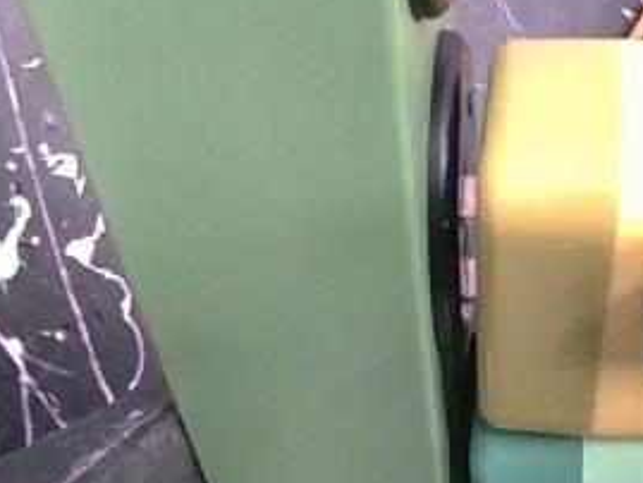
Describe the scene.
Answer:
A large, smooth green surface runs down the middle of the view, with a dark rounded edge along its right side. To the right is a yellow block-like object with rounded corners, above something teal. The dark surface behind is marked with white splatters and thin pale lines.
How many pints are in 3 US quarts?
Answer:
6 US pints
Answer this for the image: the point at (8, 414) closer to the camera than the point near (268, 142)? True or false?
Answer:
false
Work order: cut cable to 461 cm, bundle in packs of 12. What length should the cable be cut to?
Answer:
The cable should be cut to 461 cm.
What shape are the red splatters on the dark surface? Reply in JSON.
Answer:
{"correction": "The splatters are white, not red", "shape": "irregular blobs and streaks"}
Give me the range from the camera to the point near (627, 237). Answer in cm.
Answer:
Its depth is about 8.8 cm.
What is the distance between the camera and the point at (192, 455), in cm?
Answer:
Its depth is about 12.4 cm.
